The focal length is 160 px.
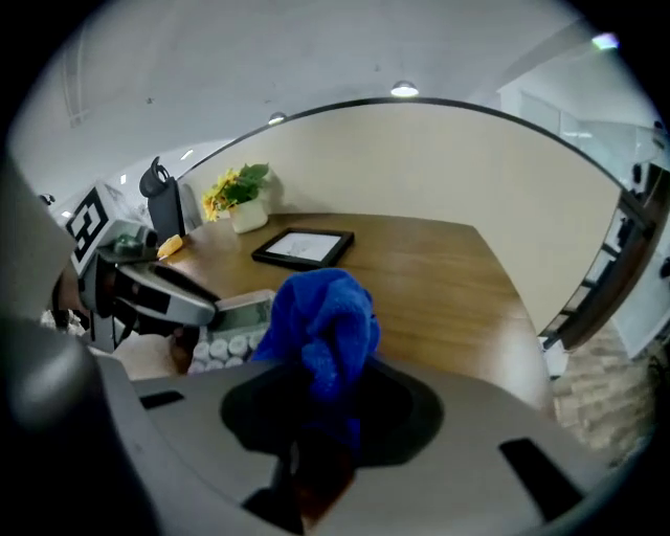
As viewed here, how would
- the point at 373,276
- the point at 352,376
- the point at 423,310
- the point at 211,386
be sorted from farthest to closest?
1. the point at 373,276
2. the point at 423,310
3. the point at 352,376
4. the point at 211,386

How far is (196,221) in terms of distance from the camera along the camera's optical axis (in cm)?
73.0

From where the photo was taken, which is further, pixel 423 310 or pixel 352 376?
pixel 423 310

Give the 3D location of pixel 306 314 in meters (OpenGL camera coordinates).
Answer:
(-0.017, -0.025, -0.087)

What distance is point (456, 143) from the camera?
0.721 ft

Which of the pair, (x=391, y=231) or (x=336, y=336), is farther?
(x=391, y=231)

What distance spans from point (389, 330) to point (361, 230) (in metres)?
0.22

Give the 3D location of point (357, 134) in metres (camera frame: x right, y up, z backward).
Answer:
(0.048, 0.304, -0.284)

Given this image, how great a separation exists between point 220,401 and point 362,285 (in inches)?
6.82

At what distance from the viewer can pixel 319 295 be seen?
0.09 meters

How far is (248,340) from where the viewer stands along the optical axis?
11.7 centimetres

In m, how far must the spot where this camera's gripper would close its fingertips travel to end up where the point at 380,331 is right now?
0.06

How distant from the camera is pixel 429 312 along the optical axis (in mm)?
148

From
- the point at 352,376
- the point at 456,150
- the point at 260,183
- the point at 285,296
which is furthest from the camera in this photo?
the point at 260,183

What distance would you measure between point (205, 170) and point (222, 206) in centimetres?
38.5

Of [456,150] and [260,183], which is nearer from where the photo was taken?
[456,150]

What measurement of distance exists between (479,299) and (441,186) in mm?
266

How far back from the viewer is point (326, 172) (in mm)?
363

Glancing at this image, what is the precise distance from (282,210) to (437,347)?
1.700 ft

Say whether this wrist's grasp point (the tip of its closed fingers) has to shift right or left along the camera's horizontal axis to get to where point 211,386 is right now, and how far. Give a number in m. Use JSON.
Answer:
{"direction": "left", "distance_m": 0.040}

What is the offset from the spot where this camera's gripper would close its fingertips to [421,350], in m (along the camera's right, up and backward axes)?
(0.081, -0.015, -0.013)

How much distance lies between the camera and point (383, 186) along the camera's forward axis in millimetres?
335

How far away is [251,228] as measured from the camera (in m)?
0.40

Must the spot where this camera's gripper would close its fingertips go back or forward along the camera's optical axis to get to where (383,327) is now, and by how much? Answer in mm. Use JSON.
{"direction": "forward", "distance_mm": 37}

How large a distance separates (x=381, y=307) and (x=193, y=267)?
0.40 meters

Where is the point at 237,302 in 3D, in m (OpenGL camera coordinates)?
(-0.102, -0.032, -0.147)

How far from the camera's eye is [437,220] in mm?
327
